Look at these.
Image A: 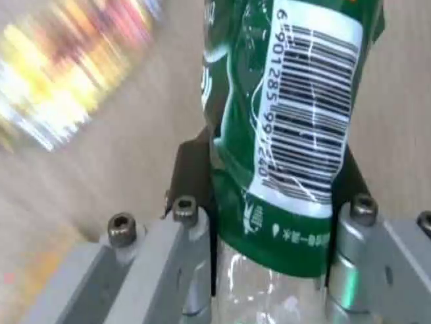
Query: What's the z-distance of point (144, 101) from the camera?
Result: 27.2 cm.
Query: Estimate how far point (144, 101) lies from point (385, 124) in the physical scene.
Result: 19.4 cm.
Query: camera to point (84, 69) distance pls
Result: 27.6 cm.
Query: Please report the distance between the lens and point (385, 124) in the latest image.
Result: 24.0 cm.
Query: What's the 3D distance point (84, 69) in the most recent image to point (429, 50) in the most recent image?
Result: 28.0 cm.
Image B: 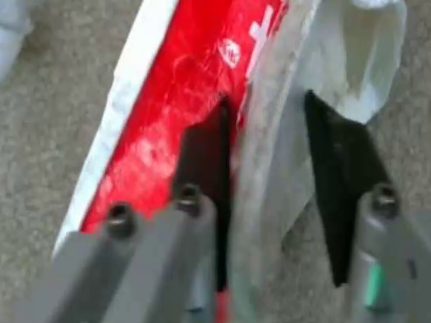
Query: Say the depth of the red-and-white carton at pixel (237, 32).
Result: 11.8 cm.
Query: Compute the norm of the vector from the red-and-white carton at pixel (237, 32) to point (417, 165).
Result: 8.0 cm.
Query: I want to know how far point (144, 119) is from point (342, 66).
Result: 7.2 cm.
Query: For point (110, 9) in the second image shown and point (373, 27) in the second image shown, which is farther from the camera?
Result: Point (110, 9) in the second image shown.
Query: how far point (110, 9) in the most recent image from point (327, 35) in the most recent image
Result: 8.4 cm.
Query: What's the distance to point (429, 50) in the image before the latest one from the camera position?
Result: 23.8 cm.
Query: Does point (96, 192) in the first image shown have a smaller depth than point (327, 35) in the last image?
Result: No.
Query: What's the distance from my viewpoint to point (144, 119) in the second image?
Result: 12.9 cm.
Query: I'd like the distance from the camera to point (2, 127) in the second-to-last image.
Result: 29.0 cm.
